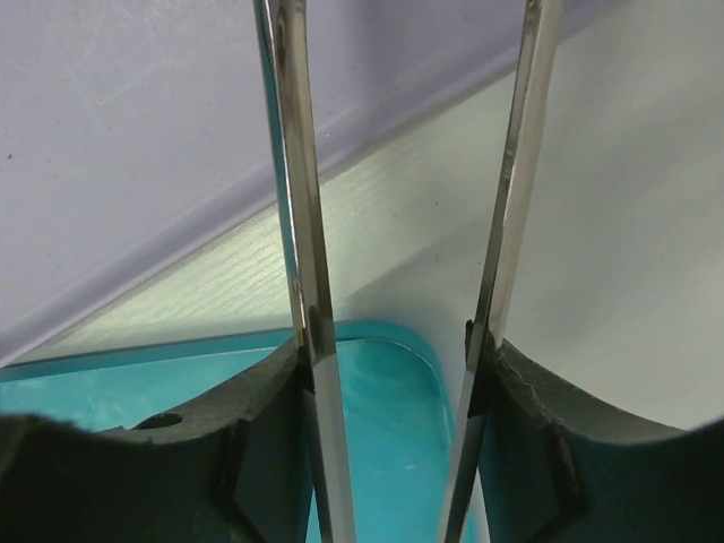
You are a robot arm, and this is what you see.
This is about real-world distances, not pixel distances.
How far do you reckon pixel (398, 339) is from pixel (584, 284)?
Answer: 0.063 metres
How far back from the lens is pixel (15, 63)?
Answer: 0.138 metres
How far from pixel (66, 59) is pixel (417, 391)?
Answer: 0.146 metres
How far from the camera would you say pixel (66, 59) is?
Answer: 0.136 metres
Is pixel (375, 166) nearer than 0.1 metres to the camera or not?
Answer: No
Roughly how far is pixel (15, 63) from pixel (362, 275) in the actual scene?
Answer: 0.111 metres
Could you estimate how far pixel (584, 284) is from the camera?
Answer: 0.150 metres
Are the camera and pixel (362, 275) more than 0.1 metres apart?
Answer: Yes
